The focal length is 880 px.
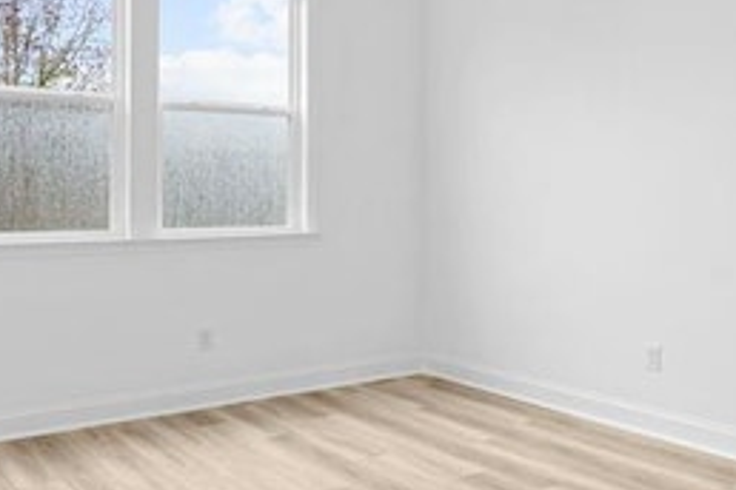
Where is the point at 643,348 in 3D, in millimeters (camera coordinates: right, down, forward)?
(1338, 499, 4149)

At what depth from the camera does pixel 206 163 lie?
196 inches

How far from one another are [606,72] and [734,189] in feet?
3.22

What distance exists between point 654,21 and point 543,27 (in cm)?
79

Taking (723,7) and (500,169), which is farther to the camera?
(500,169)

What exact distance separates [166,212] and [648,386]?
2658 millimetres

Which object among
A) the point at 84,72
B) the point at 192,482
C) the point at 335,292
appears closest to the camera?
the point at 192,482

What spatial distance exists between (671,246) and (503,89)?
150 centimetres

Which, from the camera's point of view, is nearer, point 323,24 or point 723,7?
point 723,7

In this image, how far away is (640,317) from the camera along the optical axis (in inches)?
164

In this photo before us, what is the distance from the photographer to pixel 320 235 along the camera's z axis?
5305 millimetres

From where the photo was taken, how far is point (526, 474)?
11.9 ft

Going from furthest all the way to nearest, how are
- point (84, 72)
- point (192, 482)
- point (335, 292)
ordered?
point (335, 292), point (84, 72), point (192, 482)

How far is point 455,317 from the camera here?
214 inches

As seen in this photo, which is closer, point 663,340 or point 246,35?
point 663,340

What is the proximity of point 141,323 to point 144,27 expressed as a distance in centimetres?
153

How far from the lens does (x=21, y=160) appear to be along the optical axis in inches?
173

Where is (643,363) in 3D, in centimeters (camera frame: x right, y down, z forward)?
(134, 57, 415)

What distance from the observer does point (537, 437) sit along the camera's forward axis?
4.15 m

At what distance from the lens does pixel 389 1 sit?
18.0 feet

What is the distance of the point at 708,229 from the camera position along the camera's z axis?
12.5 ft

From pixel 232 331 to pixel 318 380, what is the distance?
618mm

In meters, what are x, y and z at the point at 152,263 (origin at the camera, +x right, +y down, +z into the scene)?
(-1.09, 0.09, 4.71)
